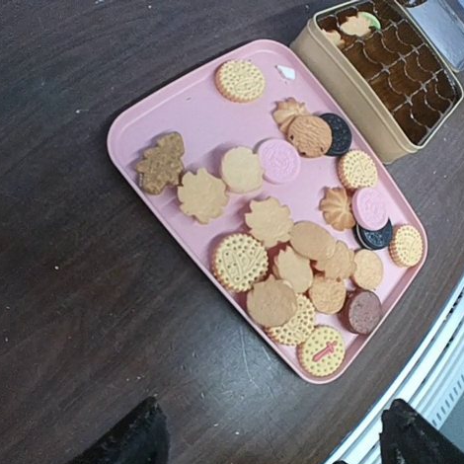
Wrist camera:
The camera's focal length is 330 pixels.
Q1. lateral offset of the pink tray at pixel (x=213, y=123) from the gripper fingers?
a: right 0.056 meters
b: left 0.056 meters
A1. b

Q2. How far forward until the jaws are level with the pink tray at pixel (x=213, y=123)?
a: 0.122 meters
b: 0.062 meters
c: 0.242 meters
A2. c

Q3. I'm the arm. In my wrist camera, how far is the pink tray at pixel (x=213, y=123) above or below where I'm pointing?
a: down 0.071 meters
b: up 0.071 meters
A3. b

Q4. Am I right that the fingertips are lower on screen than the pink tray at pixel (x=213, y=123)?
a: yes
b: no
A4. a

